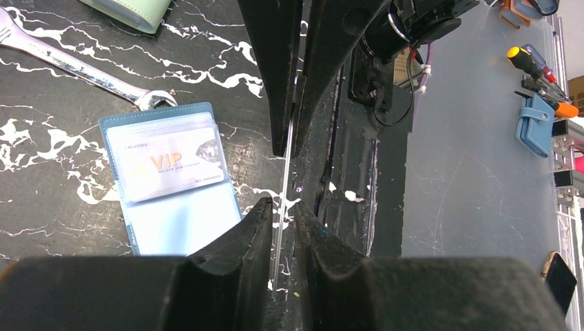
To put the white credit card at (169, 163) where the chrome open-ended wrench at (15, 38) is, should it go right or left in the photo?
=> Left.
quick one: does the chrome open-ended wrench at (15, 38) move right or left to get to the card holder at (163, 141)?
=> Right.
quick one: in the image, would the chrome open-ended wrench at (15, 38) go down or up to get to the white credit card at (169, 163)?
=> Down.
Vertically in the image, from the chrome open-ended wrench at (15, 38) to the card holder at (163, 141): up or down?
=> Down.
